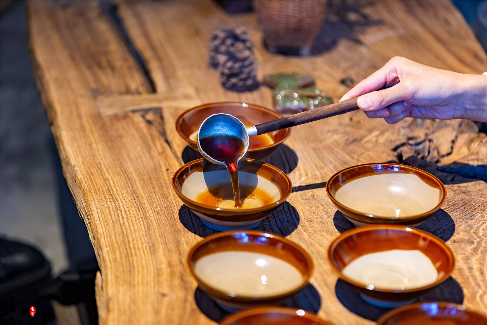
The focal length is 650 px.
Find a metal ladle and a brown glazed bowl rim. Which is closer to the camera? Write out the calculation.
Metal ladle: at (269, 126), depth: about 82.0 cm
Brown glazed bowl rim: at (247, 297), depth: about 62.6 cm
Depths: 62.6 < 82.0
Answer: brown glazed bowl rim
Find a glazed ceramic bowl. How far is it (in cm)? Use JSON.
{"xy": [387, 243], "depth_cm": 71.5}
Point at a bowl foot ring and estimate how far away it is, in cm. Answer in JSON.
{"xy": [228, 228], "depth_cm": 76.3}
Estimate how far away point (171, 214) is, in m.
0.81
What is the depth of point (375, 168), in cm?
82.1
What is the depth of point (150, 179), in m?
0.88
